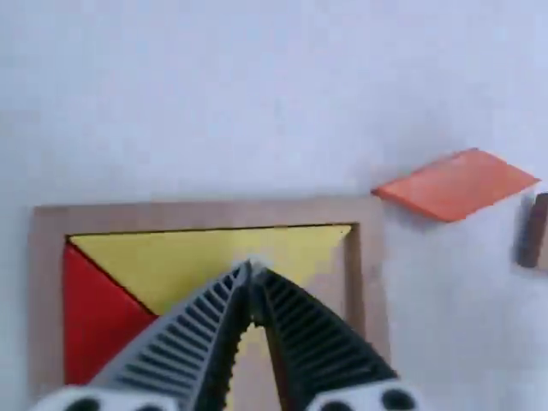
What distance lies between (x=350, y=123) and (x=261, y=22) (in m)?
0.05

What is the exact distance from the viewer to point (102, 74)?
139 millimetres

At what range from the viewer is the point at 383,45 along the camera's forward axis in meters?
0.16

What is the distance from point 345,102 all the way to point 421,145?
37 millimetres

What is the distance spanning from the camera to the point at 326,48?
6.15 inches

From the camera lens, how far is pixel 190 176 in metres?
0.14

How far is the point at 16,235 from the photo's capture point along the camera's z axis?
5.18 inches

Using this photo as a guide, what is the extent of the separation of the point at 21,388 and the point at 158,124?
10.1 centimetres

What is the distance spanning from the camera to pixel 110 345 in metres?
0.13

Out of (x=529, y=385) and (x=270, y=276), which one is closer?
(x=270, y=276)

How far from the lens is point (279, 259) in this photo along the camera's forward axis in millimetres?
140

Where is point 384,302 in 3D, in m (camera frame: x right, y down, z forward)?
(0.043, 0.037, 0.150)

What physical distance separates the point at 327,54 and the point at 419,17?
45 mm

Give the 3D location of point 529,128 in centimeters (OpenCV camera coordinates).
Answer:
(11.4, -3.5, 17.4)

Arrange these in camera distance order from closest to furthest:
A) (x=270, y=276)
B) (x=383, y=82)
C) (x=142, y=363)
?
(x=142, y=363) → (x=270, y=276) → (x=383, y=82)

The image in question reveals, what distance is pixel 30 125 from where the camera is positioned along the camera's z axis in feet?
0.44

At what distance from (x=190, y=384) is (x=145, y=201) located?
76mm

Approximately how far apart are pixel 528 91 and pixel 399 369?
135mm

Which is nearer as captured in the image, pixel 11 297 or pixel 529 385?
pixel 11 297

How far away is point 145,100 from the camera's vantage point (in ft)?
0.47

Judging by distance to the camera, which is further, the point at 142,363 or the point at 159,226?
the point at 159,226

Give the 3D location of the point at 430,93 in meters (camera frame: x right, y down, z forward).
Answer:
(0.066, -0.048, 0.164)

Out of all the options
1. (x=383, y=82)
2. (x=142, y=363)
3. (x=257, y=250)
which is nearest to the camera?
(x=142, y=363)
